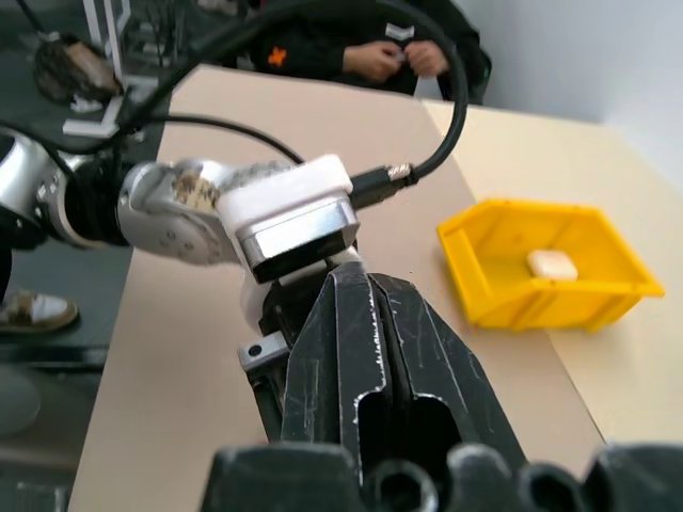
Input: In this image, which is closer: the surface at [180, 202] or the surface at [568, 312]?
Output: The surface at [180, 202].
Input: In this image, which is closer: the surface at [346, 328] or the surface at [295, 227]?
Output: The surface at [346, 328].
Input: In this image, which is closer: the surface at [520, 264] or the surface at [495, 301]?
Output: The surface at [495, 301].
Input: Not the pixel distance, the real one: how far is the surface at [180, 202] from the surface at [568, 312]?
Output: 33.9 centimeters.
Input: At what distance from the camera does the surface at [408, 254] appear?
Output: 43.5 centimeters.
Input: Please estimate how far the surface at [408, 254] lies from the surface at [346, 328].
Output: 37.5 centimeters.
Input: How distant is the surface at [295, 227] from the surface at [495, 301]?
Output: 26.5 centimeters.
